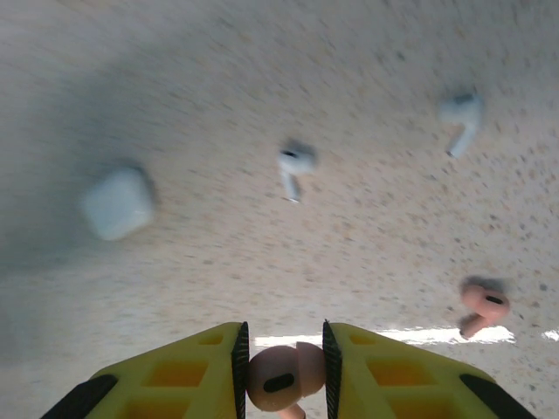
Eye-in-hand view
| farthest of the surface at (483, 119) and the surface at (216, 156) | The surface at (216, 156) |
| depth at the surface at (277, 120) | 8.5 in |
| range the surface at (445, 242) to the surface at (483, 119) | 2.7 in |
